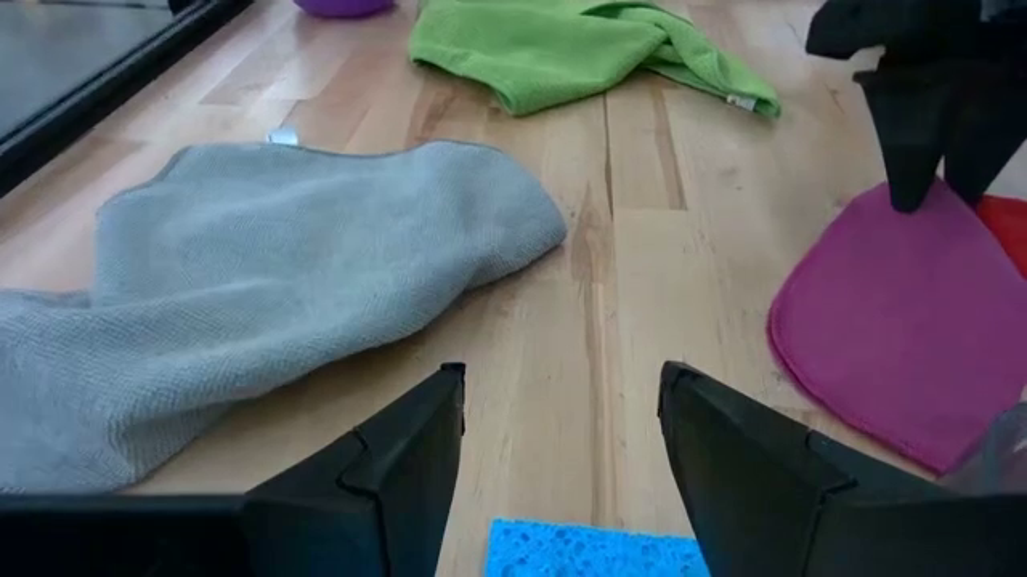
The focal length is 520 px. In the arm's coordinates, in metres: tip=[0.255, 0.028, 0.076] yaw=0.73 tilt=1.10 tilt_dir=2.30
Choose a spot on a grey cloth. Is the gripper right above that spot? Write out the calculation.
Grey cloth: pixel (275, 305)
Where the gripper would land: (550, 523)
Error right in the image ≈ -0.115 m
Error up in the image ≈ 0.090 m
Image right, in the arm's axes = (cos(yaw), sin(yaw)) = (cos(0.73), sin(0.73)) = (0.745, 0.667)
Image up, in the arm's axes = (-sin(yaw), cos(yaw)) = (-0.667, 0.745)
Move = error right × image right + error up × image up = -0.115 × (0.745, 0.667) + 0.090 × (-0.667, 0.745) = (-0.146, -0.010) m
New position = tip + move = (0.255, 0.028) + (-0.146, -0.010) = (0.109, 0.018) m
Length of the move = √((-0.146)² + (-0.010)²) = 0.146 m
Lined up (within 0.02 m)? 0.146 ≥ 0.02, so no
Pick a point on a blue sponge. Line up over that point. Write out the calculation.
Blue sponge: pixel (594, 550)
Where the gripper would land: (550, 523)
Error right in the image ≈ 0.014 m
Error up in the image ≈ -0.008 m
Image right, in the arm's axes = (cos(yaw), sin(yaw)) = (cos(0.73), sin(0.73)) = (0.745, 0.667)
Image up, in the arm's axes = (-sin(yaw), cos(yaw)) = (-0.667, 0.745)
Move = error right × image right + error up × image up = 0.014 × (0.745, 0.667) + (-0.008) × (-0.667, 0.745) = (0.016, 0.003) m
New position = tip + move = (0.255, 0.028) + (0.016, 0.003) = (0.271, 0.031) m
Length of the move = √(0.016² + 0.003²) = 0.016 m
Lined up to begin with (within 0.02 m)? 0.016 < 0.02, so yes
